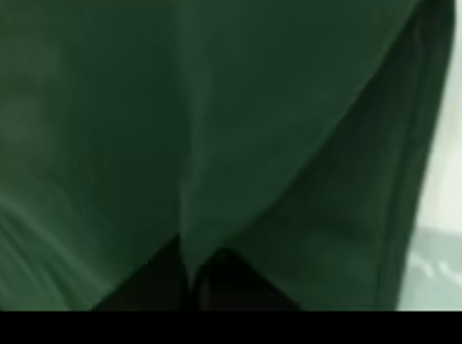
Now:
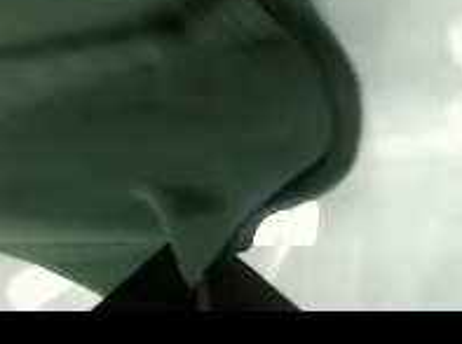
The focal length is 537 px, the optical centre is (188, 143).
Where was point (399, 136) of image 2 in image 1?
out of view
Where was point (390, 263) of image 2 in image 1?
out of view
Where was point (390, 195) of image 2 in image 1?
out of view
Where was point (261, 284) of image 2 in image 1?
on the gripper
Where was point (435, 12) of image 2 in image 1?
out of view
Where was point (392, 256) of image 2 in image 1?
out of view
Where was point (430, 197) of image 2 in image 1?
out of view
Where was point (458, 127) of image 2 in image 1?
out of view
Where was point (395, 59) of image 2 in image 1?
out of view
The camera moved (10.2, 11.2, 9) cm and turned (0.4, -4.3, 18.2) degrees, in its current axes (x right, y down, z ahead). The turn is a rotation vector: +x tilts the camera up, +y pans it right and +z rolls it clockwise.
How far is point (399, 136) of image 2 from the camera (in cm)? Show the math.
In image 1: out of view, so can't triangulate
Depth by eye ≈ 18.1 cm
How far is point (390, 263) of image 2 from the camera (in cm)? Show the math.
In image 1: out of view, so can't triangulate
Depth by eye ≈ 21.1 cm
